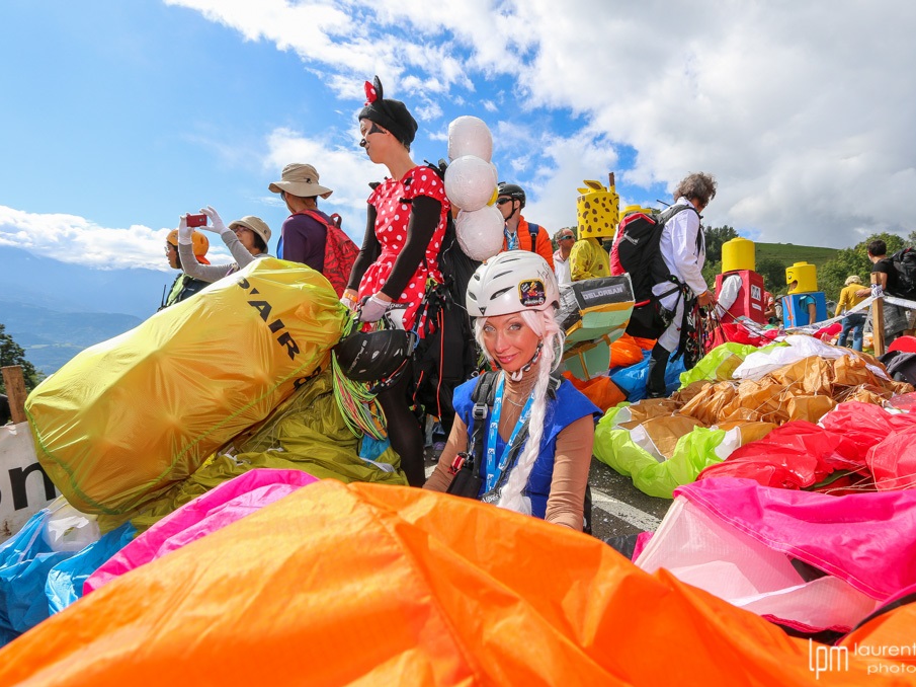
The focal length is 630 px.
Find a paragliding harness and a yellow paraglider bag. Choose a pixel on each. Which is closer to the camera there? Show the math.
Paragliding harness: at (445, 328), depth: about 241.1 cm
Yellow paraglider bag: at (182, 386), depth: about 178.4 cm
Compare the depths: 178.4 < 241.1
Closer: yellow paraglider bag
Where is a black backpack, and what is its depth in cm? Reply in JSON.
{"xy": [646, 266], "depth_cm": 409.5}
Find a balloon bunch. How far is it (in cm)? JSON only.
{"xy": [473, 187], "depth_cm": 235.5}
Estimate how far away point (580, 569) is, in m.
1.081
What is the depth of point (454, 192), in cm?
236.3
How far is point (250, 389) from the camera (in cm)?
189.4
